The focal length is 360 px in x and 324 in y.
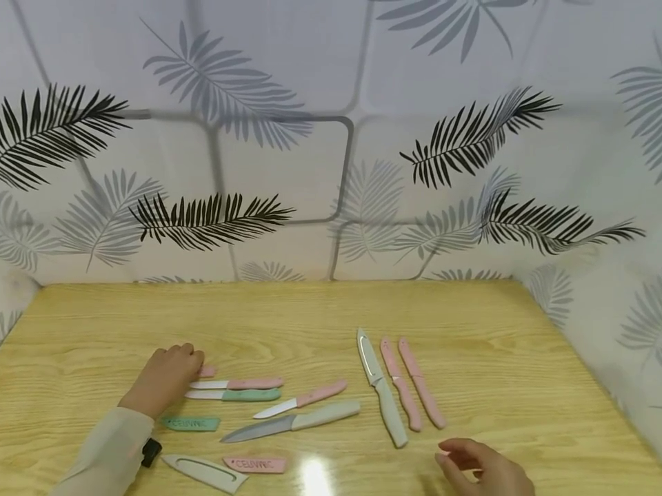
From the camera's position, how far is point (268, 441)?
0.49 meters

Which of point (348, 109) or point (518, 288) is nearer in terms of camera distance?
point (348, 109)

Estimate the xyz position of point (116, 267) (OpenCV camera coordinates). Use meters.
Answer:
(-0.407, 0.041, 0.635)

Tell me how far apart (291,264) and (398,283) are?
0.792 ft

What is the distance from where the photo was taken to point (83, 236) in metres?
0.56

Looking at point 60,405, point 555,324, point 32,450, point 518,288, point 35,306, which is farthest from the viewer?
point 518,288

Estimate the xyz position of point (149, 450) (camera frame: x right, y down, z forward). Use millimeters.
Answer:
(-219, 271, 409)

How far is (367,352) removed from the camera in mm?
616

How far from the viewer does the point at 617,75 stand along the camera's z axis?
1.574 feet

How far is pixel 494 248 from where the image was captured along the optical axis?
71.7 cm

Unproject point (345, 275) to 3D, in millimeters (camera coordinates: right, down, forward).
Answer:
(28, 63, 742)

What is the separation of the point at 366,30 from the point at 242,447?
603 millimetres

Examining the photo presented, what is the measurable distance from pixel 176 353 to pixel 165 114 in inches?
14.45

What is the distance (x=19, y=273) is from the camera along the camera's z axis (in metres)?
0.59

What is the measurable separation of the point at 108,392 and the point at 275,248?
0.37 meters

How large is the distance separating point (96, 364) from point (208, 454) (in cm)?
25.3

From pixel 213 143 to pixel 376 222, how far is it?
29.9cm

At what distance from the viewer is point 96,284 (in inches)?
26.68

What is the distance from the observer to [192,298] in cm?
67.8

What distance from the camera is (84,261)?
0.62 metres

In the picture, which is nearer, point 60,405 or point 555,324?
point 60,405

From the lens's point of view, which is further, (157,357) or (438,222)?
(438,222)

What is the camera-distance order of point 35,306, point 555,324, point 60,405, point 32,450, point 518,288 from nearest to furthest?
point 32,450 → point 60,405 → point 35,306 → point 555,324 → point 518,288
